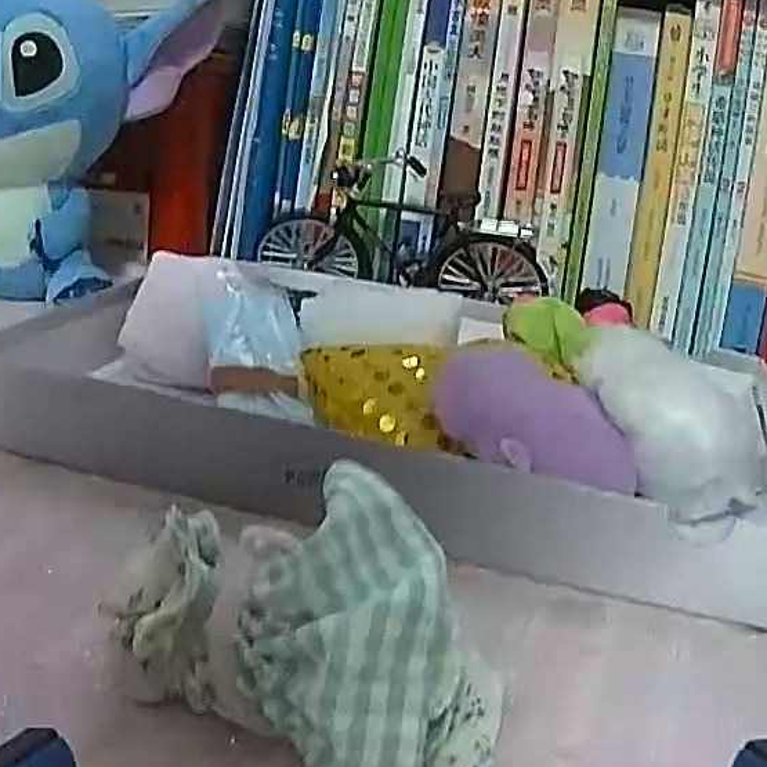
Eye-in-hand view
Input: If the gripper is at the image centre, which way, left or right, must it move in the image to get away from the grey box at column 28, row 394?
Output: Right
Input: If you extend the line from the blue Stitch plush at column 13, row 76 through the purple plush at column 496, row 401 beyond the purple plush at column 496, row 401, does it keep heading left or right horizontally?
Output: Right
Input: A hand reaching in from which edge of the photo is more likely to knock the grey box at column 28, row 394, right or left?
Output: Left
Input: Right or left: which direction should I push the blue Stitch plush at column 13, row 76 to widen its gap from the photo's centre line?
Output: Left
